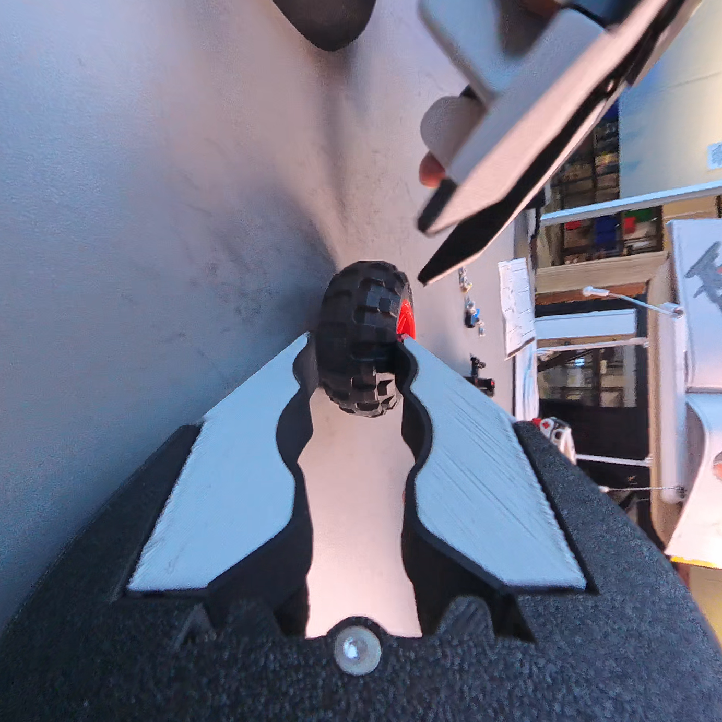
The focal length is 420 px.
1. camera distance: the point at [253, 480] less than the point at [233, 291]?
Yes.
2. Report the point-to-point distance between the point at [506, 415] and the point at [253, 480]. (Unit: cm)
5.8
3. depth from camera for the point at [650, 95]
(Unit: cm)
376.7
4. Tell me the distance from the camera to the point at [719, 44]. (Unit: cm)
357.3
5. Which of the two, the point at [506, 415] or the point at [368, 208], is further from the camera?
point at [368, 208]
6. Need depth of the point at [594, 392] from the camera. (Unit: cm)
400.9
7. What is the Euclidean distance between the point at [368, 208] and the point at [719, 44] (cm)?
511.7
